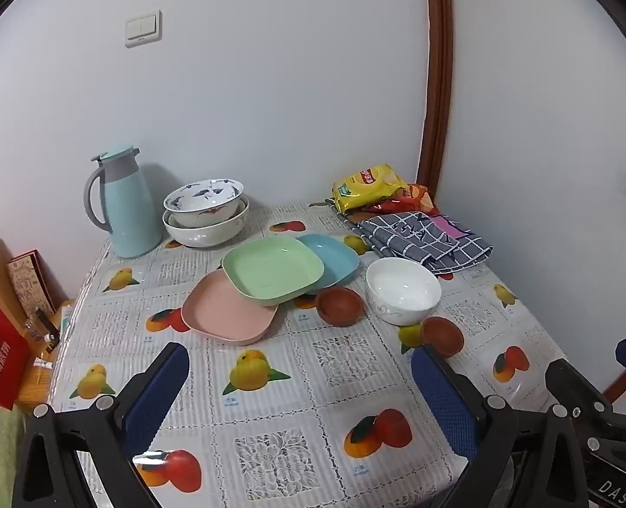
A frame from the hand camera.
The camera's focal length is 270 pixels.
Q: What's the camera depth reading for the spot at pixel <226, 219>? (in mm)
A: The depth is 527 mm.
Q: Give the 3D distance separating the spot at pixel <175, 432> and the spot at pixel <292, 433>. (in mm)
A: Roughly 138 mm in a straight line.
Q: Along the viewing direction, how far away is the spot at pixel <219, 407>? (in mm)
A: Its depth is about 265 mm.
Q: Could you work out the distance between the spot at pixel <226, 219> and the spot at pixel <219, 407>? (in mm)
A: ~372 mm
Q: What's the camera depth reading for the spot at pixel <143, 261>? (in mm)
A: It's about 487 mm away.
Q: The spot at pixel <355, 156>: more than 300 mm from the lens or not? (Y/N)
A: Y
